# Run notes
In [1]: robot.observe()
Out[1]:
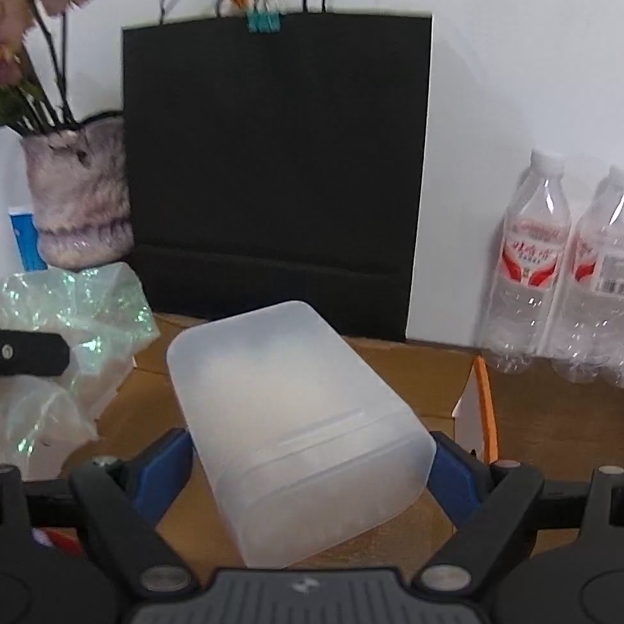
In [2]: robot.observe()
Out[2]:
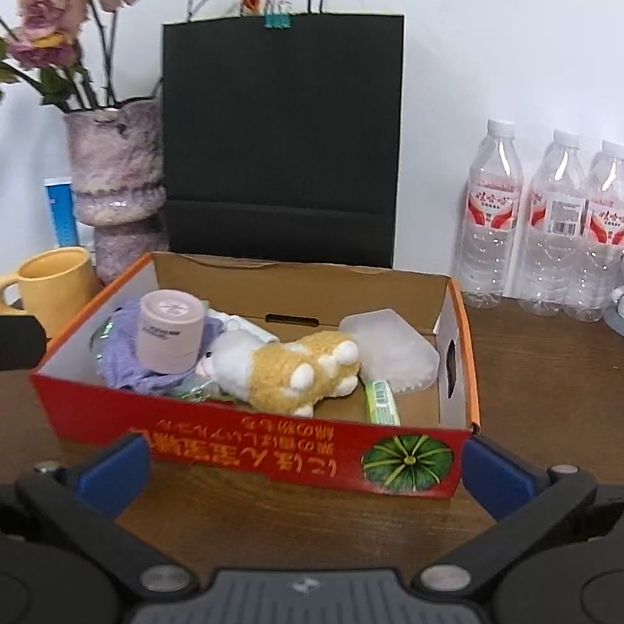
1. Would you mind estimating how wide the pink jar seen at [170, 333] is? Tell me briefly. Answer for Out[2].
About 2.1 inches across.
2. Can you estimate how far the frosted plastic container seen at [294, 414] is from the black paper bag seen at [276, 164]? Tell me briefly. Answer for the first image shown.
About 10.7 inches.
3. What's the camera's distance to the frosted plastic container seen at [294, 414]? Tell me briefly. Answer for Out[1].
It's 4.9 inches away.
